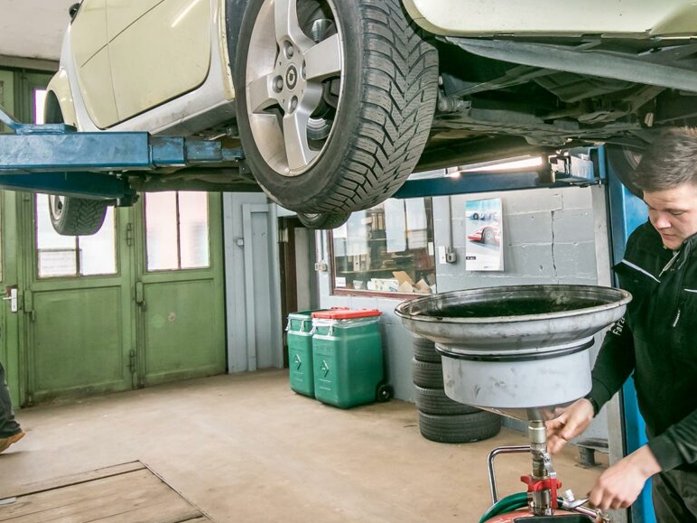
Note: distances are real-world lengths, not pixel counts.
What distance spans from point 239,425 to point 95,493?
4.91 feet

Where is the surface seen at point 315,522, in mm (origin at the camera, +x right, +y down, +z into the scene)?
(-166, 1369, 3298)

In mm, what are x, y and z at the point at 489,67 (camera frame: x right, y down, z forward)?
(352, -482, 1518)

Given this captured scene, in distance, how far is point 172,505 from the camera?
3674 millimetres

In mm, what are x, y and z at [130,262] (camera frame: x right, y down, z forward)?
(-2386, 10, 7135)

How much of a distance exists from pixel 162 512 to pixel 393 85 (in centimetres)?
308

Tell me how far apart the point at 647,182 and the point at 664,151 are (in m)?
0.08

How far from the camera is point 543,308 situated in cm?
168

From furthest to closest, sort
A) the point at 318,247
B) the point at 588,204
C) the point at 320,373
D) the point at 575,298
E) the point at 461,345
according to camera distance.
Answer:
the point at 318,247 > the point at 320,373 > the point at 588,204 > the point at 575,298 > the point at 461,345

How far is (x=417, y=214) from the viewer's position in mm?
5400

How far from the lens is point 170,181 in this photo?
3019 mm

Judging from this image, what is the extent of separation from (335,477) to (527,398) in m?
2.89

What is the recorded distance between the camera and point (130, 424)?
564cm

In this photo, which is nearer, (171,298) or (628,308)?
(628,308)

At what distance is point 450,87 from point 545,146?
1092 mm

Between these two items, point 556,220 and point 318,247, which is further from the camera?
point 318,247

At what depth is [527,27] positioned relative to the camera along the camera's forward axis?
1.15m

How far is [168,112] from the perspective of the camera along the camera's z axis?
2.28m

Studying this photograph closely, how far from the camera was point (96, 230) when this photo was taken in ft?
12.8

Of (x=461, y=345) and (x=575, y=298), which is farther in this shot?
(x=575, y=298)

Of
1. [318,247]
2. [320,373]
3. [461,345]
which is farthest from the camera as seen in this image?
[318,247]

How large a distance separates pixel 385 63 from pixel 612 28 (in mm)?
446

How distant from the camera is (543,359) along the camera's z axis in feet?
4.21
